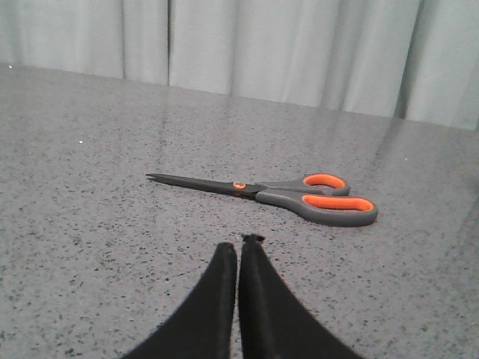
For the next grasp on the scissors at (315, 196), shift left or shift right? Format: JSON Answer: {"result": "right"}
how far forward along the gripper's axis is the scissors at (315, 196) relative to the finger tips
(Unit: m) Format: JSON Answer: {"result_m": 0.192}
